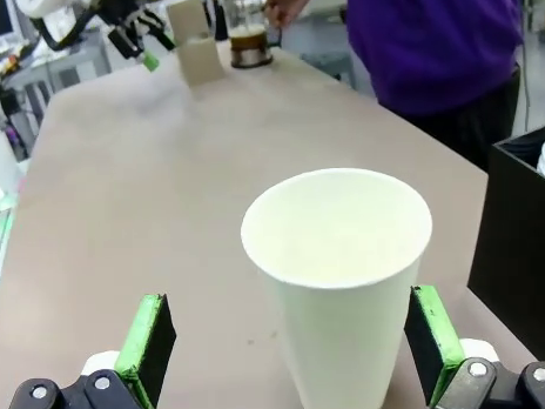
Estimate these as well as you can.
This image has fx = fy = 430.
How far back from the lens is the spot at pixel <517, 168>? Roughly 25.3 centimetres.
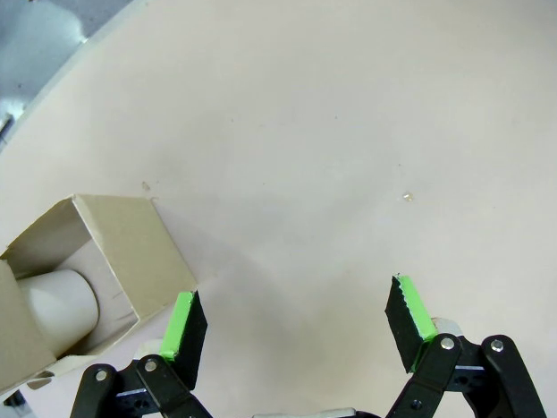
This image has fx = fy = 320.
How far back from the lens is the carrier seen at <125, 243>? Roughly 18.8 centimetres.
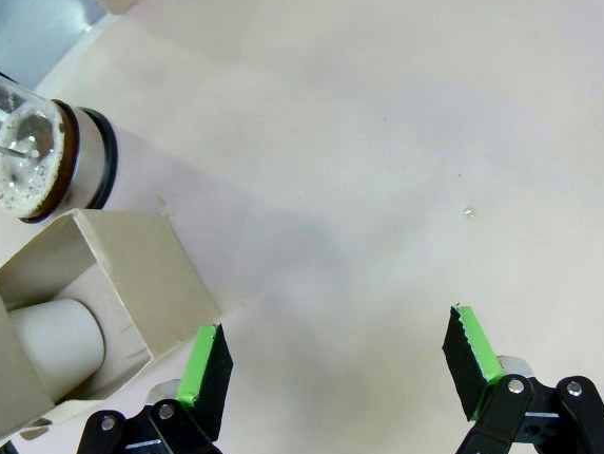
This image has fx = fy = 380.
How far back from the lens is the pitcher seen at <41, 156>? Roughly 21.0 centimetres.
